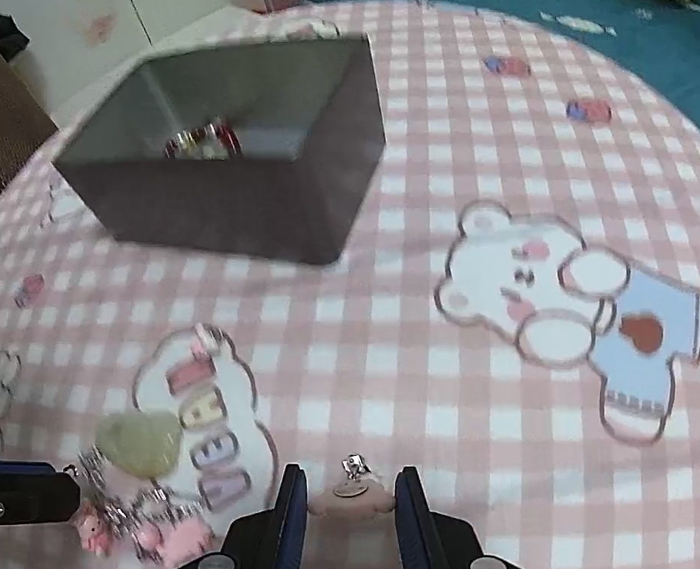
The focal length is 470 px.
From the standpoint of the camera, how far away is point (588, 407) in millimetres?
156

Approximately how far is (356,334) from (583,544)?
0.120 metres

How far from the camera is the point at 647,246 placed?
0.624 ft

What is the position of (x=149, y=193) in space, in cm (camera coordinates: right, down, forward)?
(-9.0, -4.4, 19.8)

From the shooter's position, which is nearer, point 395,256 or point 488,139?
point 395,256

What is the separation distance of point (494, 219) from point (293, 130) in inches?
5.17

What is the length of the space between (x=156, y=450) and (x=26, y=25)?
1.354 metres

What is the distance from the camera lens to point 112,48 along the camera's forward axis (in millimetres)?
1128

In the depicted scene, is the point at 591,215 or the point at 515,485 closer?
the point at 515,485

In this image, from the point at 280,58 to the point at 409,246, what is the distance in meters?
0.120

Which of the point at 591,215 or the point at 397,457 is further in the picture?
the point at 591,215

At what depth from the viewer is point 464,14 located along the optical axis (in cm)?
33.3

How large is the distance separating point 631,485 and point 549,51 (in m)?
0.289

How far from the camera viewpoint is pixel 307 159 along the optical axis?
0.534 feet

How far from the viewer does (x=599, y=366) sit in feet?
0.538

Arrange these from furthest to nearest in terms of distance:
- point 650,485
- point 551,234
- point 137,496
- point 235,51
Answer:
point 235,51 > point 551,234 > point 137,496 > point 650,485

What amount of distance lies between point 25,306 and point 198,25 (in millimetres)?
1246

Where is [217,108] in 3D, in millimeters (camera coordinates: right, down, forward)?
(-80, -111, 267)

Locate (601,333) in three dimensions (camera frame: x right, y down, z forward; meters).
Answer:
(0.102, 0.017, 0.171)

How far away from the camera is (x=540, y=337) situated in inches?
6.90

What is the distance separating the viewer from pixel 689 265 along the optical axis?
0.180 metres

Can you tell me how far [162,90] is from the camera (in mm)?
260

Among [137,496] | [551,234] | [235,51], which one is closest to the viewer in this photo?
[137,496]
